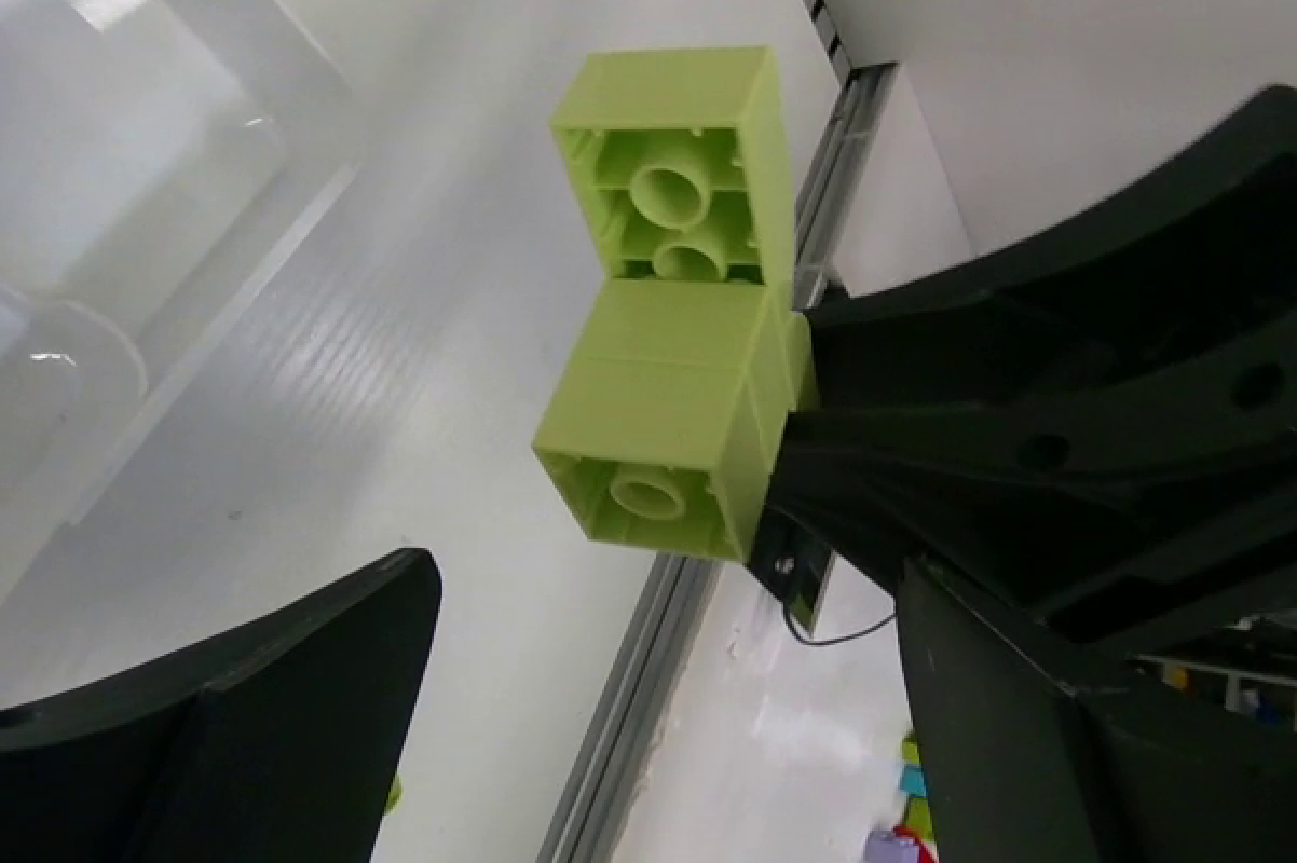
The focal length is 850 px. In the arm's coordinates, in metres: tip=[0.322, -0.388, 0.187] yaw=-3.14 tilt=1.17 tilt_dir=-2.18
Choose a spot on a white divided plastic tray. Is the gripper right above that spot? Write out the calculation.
White divided plastic tray: pixel (180, 134)
Going straight down, the gripper lands at: (211, 520)
Gap right in the image ~ -0.011 m
Gap up in the image ~ 0.109 m
Image right, in the arm's axes = (cos(yaw), sin(yaw)) = (cos(-3.14), sin(-3.14)) = (-1.000, -0.002)
Image up, in the arm's axes = (-sin(yaw), cos(yaw)) = (0.002, -1.000)
Move = gap right * image right + gap up * image up = -0.011 * (-1.000, -0.002) + 0.109 * (0.002, -1.000) = (0.011, -0.109) m
Target = tip + move = (0.322, -0.388) + (0.011, -0.109) = (0.333, -0.497) m
Length of the move = sqrt(0.011**2 + (-0.109)**2) = 0.110 m
Lined up (within 0.02 m)? 0.110 >= 0.02, so no
